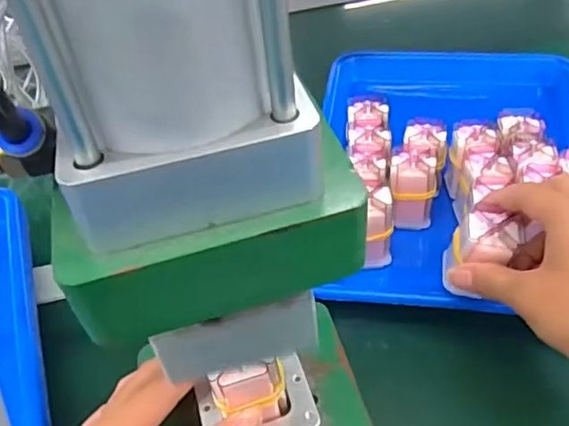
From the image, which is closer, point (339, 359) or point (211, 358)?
point (211, 358)

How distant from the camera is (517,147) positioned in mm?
449

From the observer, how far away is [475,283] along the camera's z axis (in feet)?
1.153

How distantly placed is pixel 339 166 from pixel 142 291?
2.85 inches

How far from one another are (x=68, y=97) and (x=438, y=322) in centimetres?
34.4

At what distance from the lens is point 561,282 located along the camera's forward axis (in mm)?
300

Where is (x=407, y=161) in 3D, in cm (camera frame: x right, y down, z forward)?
(9.5, -4.0, 44.9)

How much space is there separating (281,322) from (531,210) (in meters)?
0.167

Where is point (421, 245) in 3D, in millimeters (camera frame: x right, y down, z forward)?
(115, 27, 487)

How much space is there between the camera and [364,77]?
633mm

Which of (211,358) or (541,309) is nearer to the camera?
(211,358)

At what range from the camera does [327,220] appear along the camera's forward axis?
0.176 metres

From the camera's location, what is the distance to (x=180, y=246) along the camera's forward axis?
0.169 m

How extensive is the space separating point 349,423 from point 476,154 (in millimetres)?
232

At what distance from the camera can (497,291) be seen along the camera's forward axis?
33.5 centimetres

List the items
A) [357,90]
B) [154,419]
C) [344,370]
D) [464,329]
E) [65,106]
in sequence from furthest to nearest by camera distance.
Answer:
1. [357,90]
2. [464,329]
3. [344,370]
4. [154,419]
5. [65,106]

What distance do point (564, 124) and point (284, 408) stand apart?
41.6cm

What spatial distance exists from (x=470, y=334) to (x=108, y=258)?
1.039 feet

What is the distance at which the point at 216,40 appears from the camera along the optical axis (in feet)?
0.475

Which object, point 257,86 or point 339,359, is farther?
point 339,359

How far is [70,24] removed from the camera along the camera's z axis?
13.7cm

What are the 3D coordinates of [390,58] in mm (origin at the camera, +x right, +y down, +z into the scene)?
(115, -168, 631)

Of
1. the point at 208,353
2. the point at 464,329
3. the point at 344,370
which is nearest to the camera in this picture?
the point at 208,353
